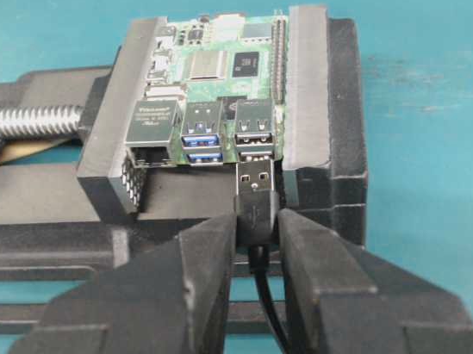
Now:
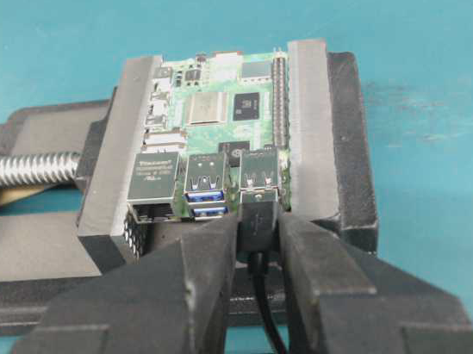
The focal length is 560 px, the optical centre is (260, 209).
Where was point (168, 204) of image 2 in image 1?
[165, 148]
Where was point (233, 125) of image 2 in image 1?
[231, 81]
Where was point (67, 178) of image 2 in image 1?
[70, 130]
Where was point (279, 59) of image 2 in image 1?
[280, 21]
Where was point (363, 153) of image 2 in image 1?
[356, 111]
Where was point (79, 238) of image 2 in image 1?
[79, 179]
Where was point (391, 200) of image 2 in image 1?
[385, 165]
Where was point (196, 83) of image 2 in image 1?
[198, 42]
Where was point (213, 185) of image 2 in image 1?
[208, 130]
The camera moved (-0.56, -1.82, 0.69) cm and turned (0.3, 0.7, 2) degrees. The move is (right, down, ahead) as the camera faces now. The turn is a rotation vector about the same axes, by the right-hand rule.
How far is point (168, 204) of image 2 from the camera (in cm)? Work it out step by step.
In image 1: (165, 148)
Lens distortion: small
Without the rotation = (165, 148) rotated by (-0.3, -0.7, -2) degrees = (156, 154)
Shift in y = 154 - 204 = -50 px
Pixels from centre = 154 - 209 = -55 px
Depth = (focal length * move down - pixels from centre * move ahead) / shift = (560 * (-1.82) - (-55) * 0.69) / (-50) = (-1019.2 - (-37.95)) / (-50) = -981.25 / (-50) = 19.6 cm
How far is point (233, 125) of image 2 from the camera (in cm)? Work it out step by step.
In image 1: (231, 81)
Lens distortion: small
Without the rotation = (231, 81) rotated by (-0.3, -0.7, -2) degrees = (220, 85)
Shift in y = 85 - 125 = -40 px
Pixels from centre = 85 - 209 = -124 px
Depth = (focal length * move down - pixels from centre * move ahead) / shift = (560 * (-1.82) - (-124) * 0.69) / (-40) = (-1019.2 - (-85.56)) / (-40) = -933.64 / (-40) = 23.3 cm
